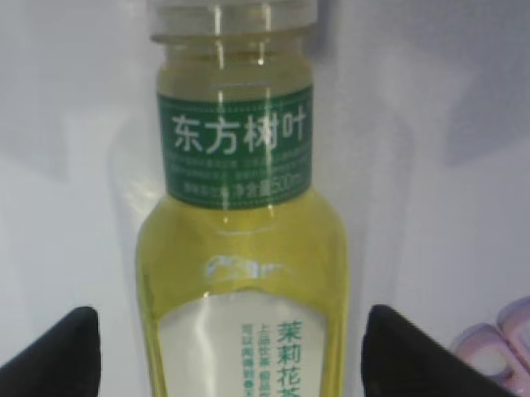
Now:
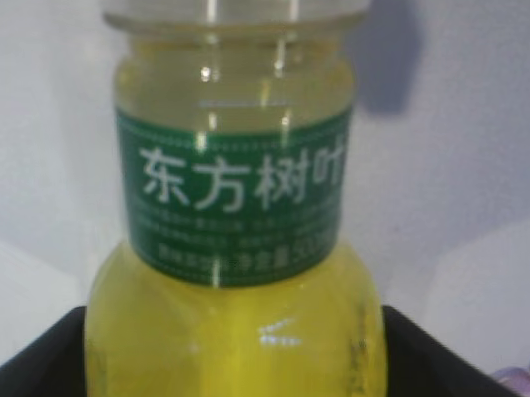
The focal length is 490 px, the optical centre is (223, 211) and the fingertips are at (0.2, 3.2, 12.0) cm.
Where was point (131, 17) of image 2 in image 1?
[167, 34]
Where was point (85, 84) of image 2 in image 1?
[135, 87]
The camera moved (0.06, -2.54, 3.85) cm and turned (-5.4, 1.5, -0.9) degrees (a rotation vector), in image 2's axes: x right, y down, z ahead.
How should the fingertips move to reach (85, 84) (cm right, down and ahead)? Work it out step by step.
Same point in image 1: (135, 87)
Lens distortion: small
Corrected for the turn = (135, 87) rotated by (5.4, -1.5, 0.9) degrees = (121, 34)
Parallax in y = 34 - 84 = -50 px
Pixels from centre = 34 - 211 = -177 px
Depth = (focal length · move down - pixels from centre · move ahead) / parallax = (490 · (-2.54) - (-177) · 3.85) / (-50) = (-1244.6 - (-681.45)) / (-50) = -563.15 / (-50) = 11.3 cm
Right of the camera = (x - centre x) · depth / focal length = (85 - 223) · 11.3 / 490 = -3.2 cm
Down from the camera = (y - centre y) · depth / focal length = (84 - 211) · 11.3 / 490 = -2.9 cm
Offset = (right, down, depth) - fingertips = (-3.2, -2.9, 11.3) - (0.2, 3.2, 12.0) = (-3.4, -6.1, -0.7) cm
Between the fingers? no
